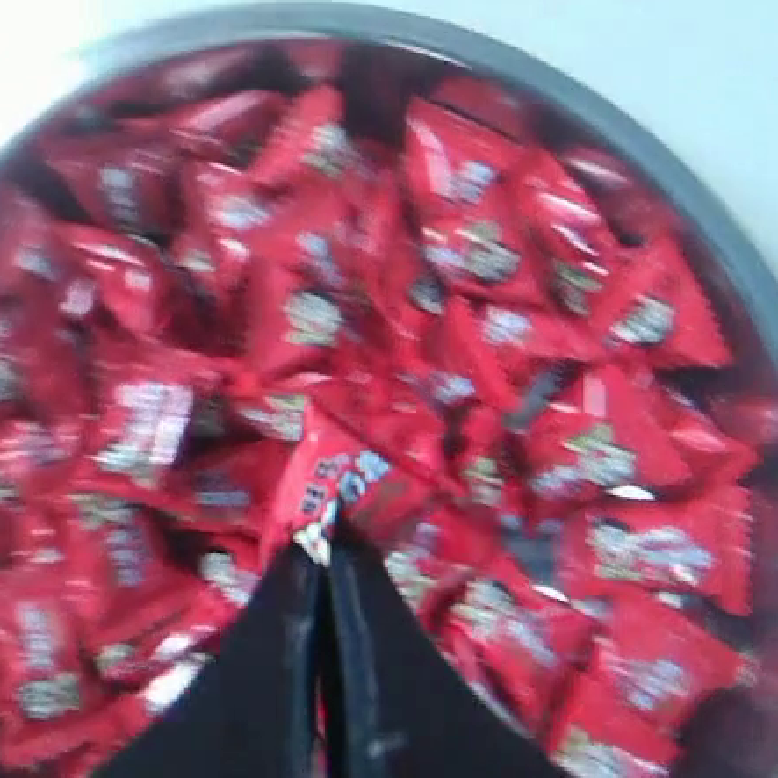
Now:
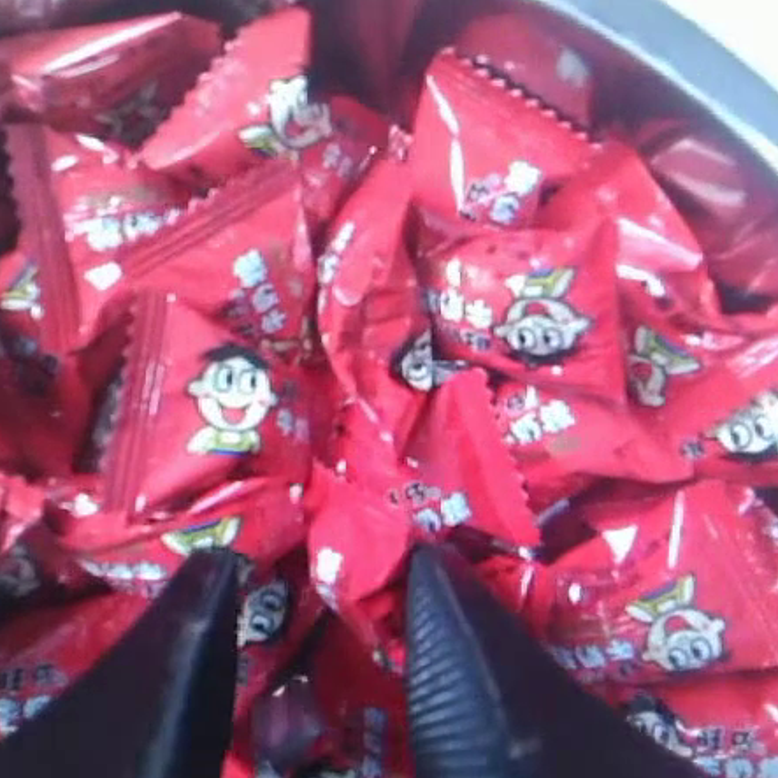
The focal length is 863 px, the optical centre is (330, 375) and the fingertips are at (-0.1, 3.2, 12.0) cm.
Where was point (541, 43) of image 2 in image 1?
[485, 90]
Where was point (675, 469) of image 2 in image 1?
[594, 353]
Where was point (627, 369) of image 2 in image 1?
[555, 289]
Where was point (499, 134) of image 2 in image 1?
[464, 148]
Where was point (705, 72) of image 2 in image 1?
[579, 101]
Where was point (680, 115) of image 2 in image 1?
[571, 127]
